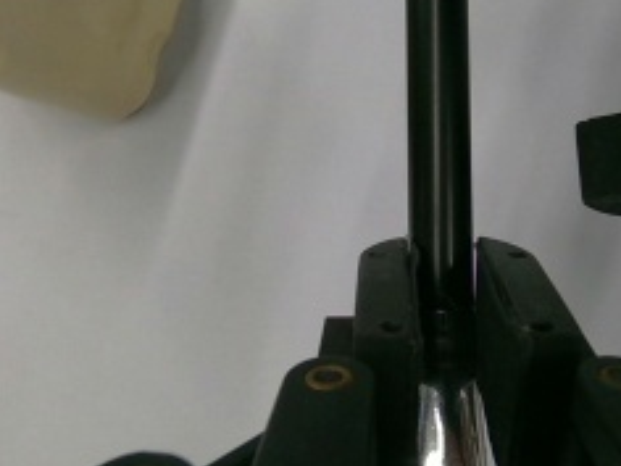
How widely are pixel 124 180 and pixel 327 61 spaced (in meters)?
0.098

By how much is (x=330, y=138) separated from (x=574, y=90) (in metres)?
0.093

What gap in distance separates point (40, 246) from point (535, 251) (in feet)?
0.680

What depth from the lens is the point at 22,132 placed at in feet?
0.868

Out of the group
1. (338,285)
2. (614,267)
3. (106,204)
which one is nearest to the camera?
(614,267)

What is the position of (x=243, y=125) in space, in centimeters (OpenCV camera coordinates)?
(-2.6, -4.3, 23.6)

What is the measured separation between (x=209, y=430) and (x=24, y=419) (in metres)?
0.087

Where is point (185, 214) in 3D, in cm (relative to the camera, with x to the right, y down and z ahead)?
(-5.0, -0.7, 24.3)

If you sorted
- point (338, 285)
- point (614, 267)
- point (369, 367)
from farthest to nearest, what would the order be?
1. point (338, 285)
2. point (614, 267)
3. point (369, 367)

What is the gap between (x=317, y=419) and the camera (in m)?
0.063

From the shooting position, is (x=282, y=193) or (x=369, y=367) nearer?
(x=369, y=367)

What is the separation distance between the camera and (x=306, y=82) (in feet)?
0.749

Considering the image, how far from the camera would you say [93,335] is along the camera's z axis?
25.6cm

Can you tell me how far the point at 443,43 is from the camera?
86mm

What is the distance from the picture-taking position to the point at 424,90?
87 mm

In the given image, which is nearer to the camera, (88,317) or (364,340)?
(364,340)

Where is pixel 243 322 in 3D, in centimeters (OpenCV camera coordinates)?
(-2.6, 3.7, 23.6)

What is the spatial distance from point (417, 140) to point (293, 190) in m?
0.144

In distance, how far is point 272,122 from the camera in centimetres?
23.3

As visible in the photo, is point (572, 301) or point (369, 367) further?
point (572, 301)

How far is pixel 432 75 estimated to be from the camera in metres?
0.086

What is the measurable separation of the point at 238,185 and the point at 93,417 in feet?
0.391

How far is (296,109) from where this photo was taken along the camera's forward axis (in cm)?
23.0
